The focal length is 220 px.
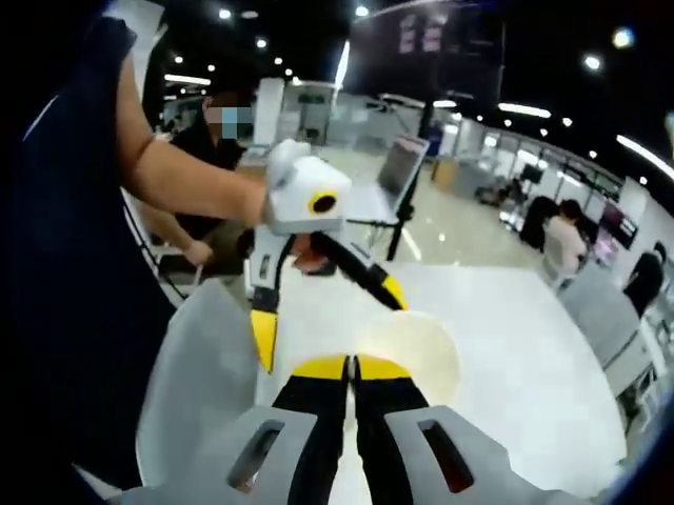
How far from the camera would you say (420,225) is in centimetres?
333.0

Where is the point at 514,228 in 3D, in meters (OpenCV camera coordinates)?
(3.658, -0.609, 3.904)

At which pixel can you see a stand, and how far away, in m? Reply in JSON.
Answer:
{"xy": [394, 242], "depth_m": 0.844}

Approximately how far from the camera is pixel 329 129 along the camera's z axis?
556.8 cm

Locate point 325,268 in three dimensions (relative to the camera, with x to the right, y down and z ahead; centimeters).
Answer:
(-6.2, 3.5, 62.3)

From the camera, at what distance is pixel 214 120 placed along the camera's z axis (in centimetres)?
62.1

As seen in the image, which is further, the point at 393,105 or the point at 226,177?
the point at 393,105

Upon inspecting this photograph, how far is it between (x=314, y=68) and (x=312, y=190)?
21.156ft

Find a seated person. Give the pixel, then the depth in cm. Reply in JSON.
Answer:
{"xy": [211, 138], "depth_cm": 66.0}

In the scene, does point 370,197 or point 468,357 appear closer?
point 468,357

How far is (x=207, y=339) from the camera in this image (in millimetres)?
294

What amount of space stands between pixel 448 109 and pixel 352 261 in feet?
19.841

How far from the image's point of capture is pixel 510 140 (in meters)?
3.662

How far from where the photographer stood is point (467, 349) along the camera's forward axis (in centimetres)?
46.5

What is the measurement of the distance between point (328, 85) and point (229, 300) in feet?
21.513

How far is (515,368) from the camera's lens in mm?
412

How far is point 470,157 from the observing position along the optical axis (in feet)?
14.788

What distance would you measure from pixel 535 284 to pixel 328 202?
1082 mm

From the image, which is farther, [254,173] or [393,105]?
[393,105]
